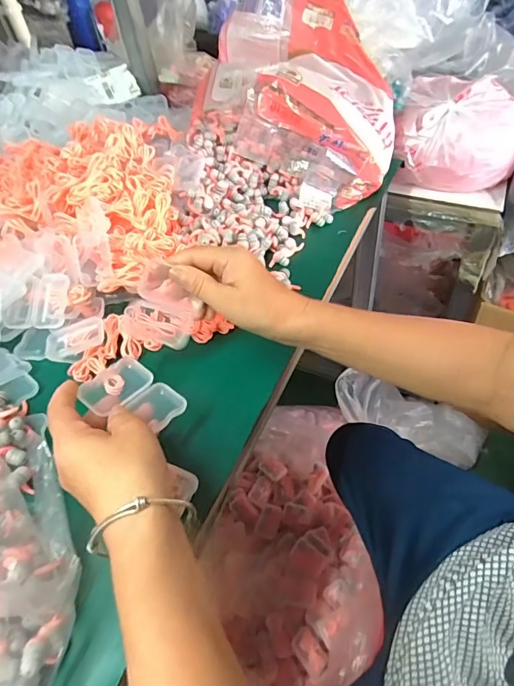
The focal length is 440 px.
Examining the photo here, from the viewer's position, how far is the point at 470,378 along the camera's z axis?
1.175ft

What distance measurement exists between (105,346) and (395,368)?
283 mm

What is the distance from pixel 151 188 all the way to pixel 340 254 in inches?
10.32

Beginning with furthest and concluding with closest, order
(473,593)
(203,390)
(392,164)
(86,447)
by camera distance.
1. (392,164)
2. (203,390)
3. (473,593)
4. (86,447)

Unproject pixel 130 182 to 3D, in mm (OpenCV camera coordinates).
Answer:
(-152, -197, 537)

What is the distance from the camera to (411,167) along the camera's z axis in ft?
2.266

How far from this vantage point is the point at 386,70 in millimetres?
745

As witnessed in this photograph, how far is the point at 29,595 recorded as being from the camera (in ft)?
0.983

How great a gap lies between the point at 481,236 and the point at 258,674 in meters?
0.742

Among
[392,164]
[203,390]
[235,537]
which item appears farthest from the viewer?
[235,537]

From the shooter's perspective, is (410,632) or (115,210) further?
(115,210)

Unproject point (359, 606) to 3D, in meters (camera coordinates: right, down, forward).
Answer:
(0.140, 0.354, 0.596)

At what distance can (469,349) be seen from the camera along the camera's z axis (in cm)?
36.2

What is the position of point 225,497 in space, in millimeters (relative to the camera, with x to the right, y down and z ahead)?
(-25, 127, 370)

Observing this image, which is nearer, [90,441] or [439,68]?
[90,441]

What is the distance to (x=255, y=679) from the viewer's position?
1.963 feet

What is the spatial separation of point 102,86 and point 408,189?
555 millimetres

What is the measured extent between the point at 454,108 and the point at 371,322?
0.500 m

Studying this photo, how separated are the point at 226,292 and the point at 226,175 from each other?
295mm

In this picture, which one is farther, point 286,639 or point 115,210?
point 286,639

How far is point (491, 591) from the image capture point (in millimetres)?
322

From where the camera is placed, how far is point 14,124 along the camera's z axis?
68.4 centimetres

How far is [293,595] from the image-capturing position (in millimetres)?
654
